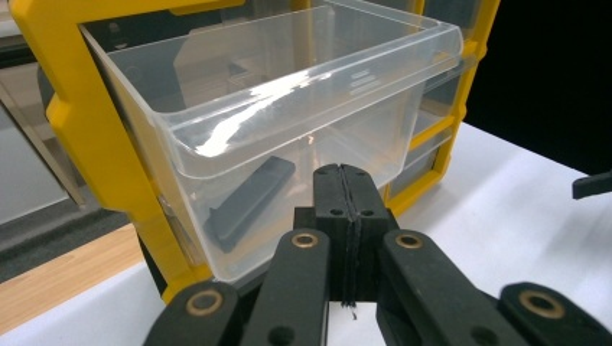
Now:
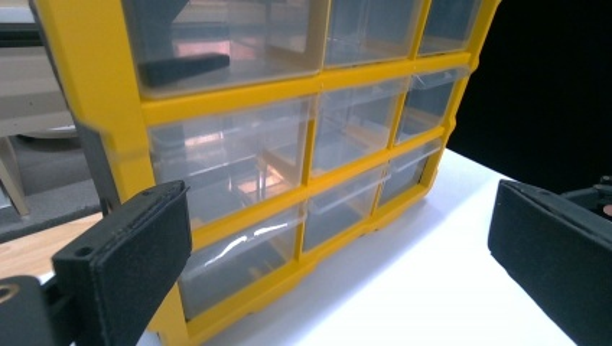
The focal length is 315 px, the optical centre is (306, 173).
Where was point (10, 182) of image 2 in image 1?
[64, 176]
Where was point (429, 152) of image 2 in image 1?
[440, 142]
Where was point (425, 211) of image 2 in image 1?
[439, 196]
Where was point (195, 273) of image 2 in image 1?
hidden
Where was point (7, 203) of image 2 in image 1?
[65, 196]
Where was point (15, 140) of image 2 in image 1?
hidden
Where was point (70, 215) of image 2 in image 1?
hidden
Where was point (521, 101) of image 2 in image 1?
[556, 56]
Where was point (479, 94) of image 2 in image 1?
[509, 51]
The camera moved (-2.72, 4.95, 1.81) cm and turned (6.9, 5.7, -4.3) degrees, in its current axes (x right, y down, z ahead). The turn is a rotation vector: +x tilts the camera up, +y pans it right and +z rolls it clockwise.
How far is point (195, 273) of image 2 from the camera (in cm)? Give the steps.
Same point in image 1: hidden, so can't triangulate
Depth ≈ 21.5 cm
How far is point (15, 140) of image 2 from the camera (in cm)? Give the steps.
Same point in image 1: hidden, so can't triangulate
Depth ≈ 160.7 cm
